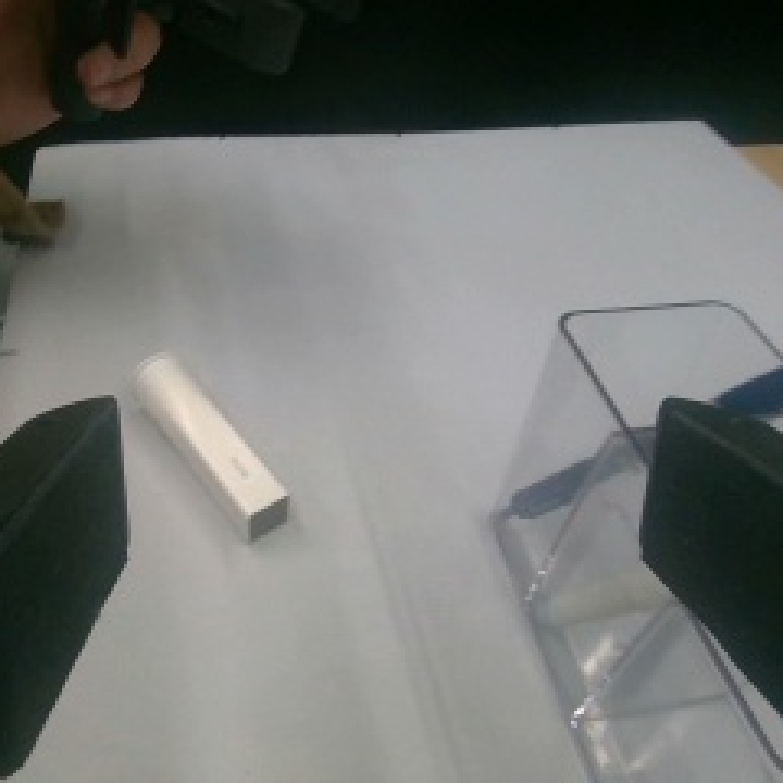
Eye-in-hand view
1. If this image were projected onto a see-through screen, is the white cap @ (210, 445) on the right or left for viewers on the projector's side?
left
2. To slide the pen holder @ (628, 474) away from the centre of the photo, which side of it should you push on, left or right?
left
